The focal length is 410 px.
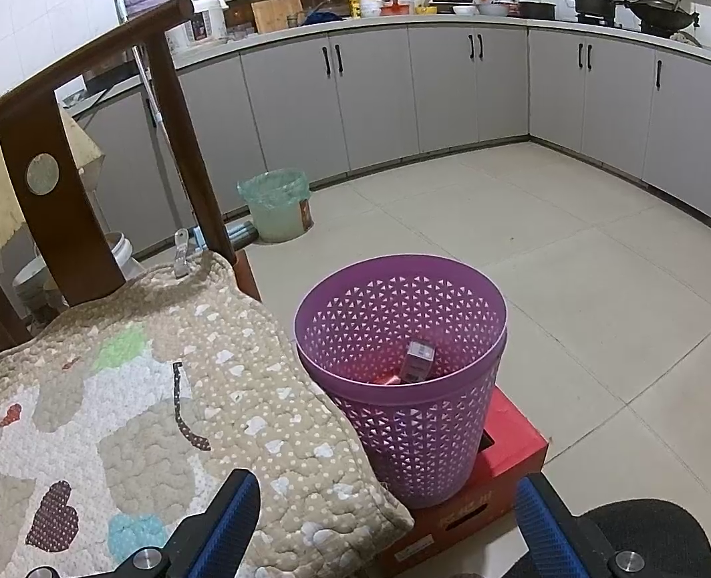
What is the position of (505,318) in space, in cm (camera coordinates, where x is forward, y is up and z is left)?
(36.6, -2.5, -14.0)

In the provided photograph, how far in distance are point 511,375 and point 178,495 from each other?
0.755 m

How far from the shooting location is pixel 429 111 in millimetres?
1894

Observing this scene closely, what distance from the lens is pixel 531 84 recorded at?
197.9cm

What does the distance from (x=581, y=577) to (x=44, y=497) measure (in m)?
0.408

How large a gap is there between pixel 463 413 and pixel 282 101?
1.594 m

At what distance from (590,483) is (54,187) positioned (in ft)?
3.105

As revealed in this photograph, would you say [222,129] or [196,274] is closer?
[196,274]

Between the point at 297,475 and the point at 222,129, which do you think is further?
the point at 222,129

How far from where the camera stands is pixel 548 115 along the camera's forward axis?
1.974 m

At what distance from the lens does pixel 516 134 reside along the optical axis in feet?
7.088

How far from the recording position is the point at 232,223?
168.4cm

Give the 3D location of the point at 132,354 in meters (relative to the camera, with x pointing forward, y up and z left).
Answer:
(0.399, -0.061, 0.245)

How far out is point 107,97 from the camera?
1249mm

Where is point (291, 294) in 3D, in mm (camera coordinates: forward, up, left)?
(1222, -13, 190)

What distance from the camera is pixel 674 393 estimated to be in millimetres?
700

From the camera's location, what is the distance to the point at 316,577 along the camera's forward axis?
217 mm

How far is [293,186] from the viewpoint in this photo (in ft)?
4.618

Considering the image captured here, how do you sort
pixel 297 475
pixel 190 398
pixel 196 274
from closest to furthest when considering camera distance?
pixel 297 475, pixel 190 398, pixel 196 274

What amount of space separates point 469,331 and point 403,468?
0.179 metres

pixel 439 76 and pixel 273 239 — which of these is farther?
pixel 439 76

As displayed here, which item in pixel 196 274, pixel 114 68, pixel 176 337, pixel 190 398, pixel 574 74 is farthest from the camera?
pixel 574 74

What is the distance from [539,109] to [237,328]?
226.7 cm
